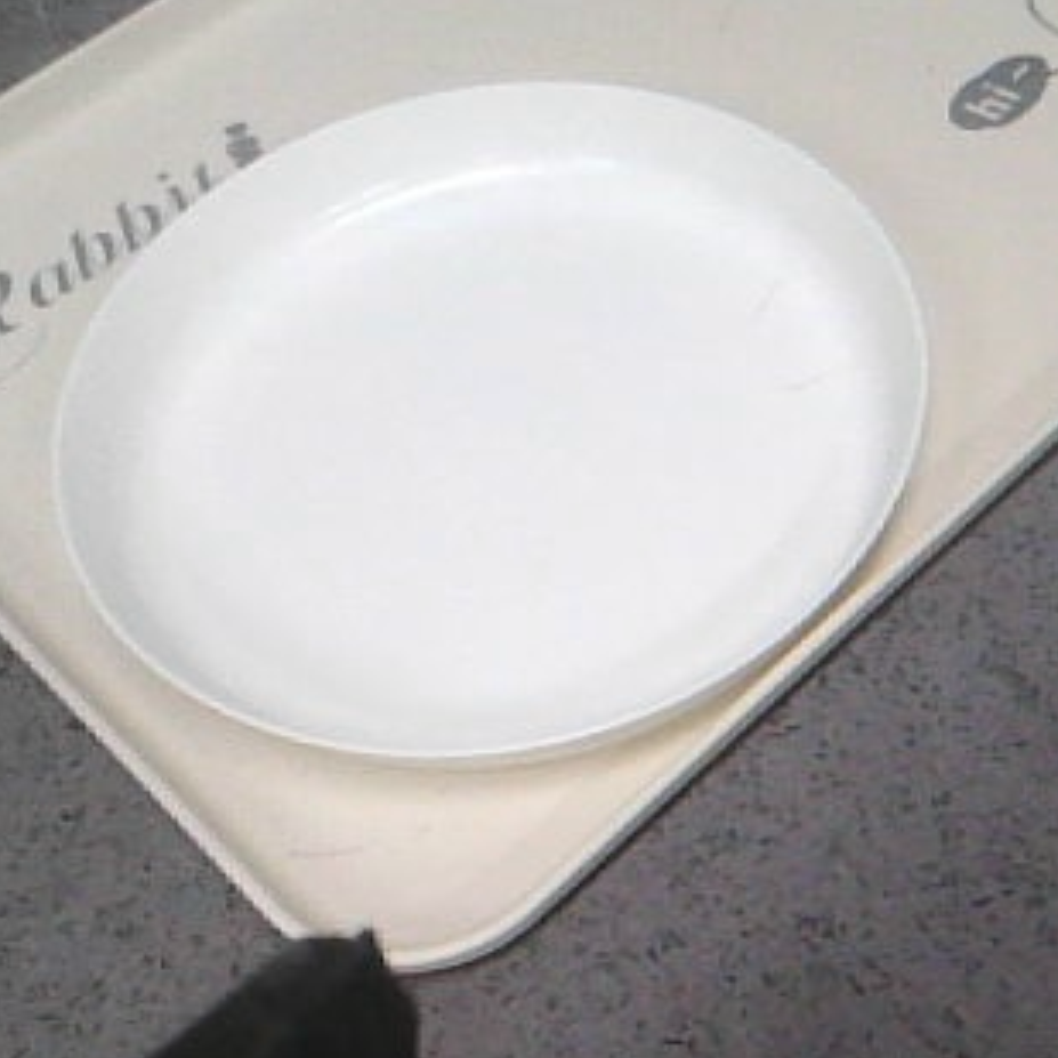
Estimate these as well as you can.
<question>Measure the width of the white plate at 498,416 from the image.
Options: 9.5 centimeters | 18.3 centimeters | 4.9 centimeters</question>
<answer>18.3 centimeters</answer>
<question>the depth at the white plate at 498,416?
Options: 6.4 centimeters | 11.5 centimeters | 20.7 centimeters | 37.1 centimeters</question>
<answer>37.1 centimeters</answer>
